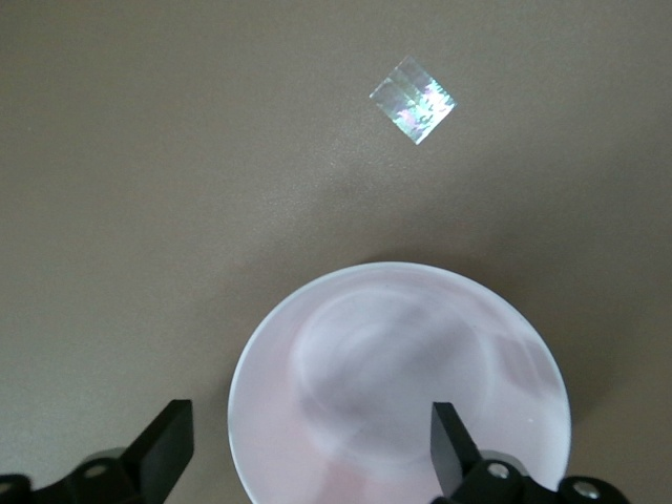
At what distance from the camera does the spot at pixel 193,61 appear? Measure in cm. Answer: ~17.9 cm
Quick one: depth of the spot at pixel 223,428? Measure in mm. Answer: ~195 mm
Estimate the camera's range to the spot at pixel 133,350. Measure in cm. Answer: ~19.5 cm
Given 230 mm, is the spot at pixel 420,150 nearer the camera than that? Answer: Yes
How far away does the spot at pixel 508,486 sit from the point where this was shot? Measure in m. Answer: ~0.098 m
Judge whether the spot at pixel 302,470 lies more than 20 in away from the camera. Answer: No
